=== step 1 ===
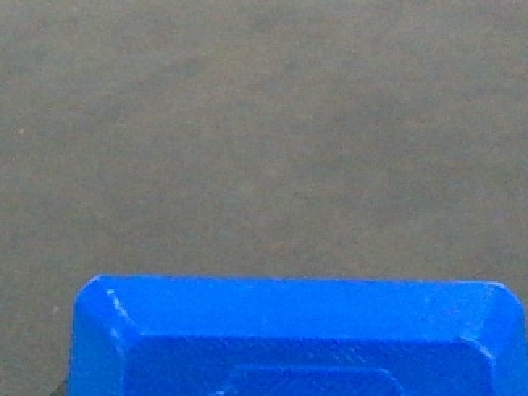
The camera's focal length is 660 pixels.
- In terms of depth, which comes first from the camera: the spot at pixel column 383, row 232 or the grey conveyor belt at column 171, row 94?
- the spot at pixel column 383, row 232
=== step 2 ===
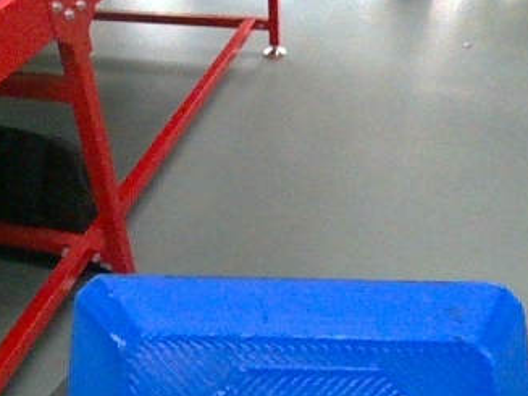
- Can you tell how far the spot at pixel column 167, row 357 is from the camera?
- 6.2 cm
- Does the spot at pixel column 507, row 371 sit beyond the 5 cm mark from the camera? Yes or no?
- yes
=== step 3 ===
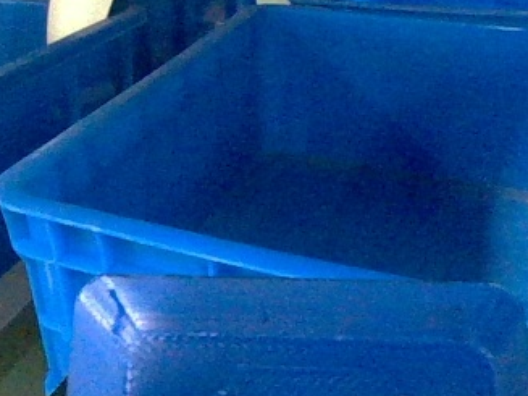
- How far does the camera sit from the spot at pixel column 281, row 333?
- 6.2 cm
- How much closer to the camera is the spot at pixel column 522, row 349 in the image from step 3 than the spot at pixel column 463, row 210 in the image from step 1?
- 45.7 cm
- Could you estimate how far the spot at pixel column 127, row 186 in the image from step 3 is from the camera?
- 42.2 cm
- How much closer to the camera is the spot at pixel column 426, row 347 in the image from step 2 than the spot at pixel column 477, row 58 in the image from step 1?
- 68.5 cm
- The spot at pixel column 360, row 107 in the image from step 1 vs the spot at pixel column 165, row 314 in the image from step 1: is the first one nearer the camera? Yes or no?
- no
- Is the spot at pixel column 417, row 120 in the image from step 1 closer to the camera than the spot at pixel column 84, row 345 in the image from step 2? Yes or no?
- no
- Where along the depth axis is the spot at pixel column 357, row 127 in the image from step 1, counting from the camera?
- 63.6 cm
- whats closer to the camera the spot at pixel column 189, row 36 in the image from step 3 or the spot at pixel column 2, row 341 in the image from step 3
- the spot at pixel column 2, row 341 in the image from step 3
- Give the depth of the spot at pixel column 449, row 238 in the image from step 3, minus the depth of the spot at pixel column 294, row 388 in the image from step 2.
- 51.8 cm
